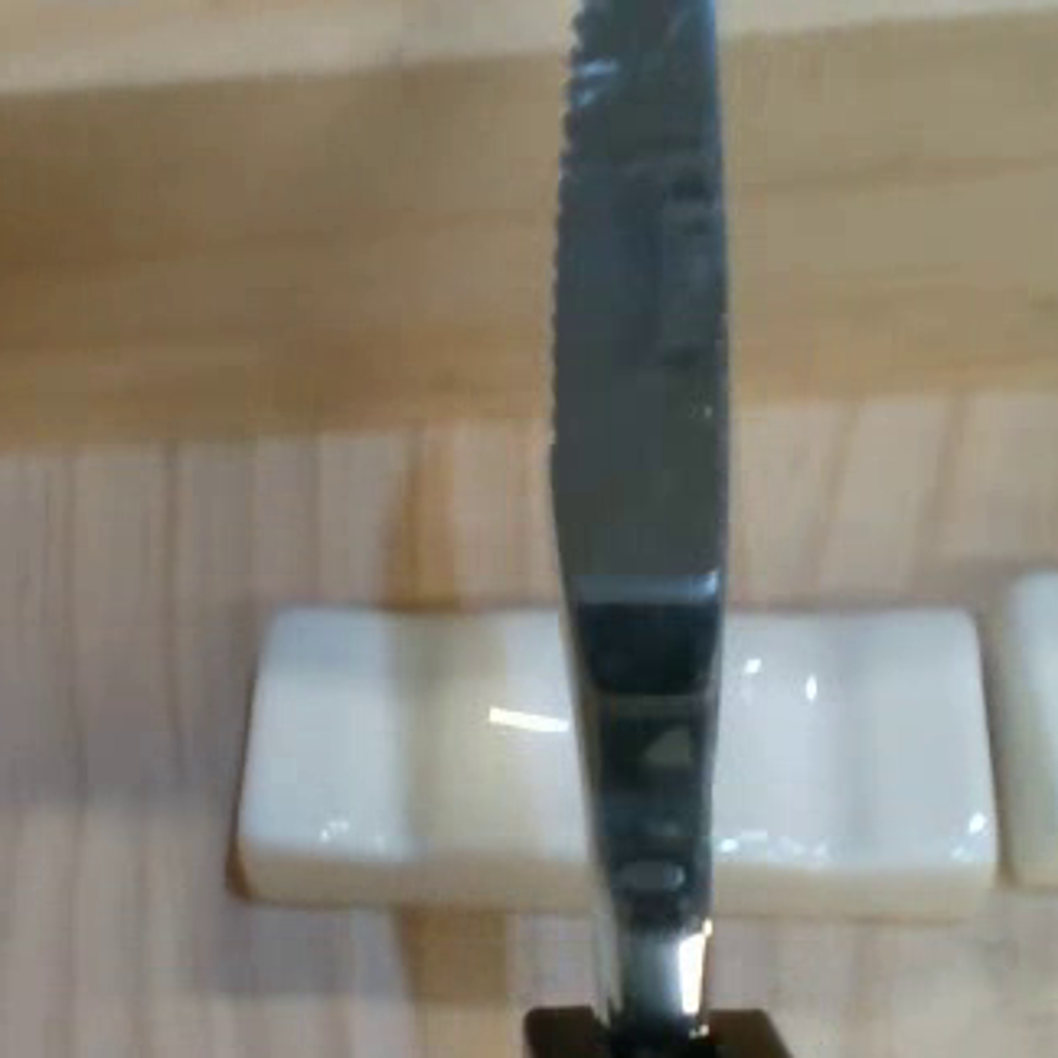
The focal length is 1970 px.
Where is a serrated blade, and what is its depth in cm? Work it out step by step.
Pixel: (641, 422)
Opposite edges: (556, 520), (726, 520)
Size in pixels = 726 − 556 = 170 px
Physical size ≈ 1.1 cm
Distance = focal length × physical size ÷ size in pixels = 1970 × 1.1 ÷ 170 = 12.7 cm
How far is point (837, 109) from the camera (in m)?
0.260
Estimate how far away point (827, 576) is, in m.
0.305
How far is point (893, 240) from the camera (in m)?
0.283
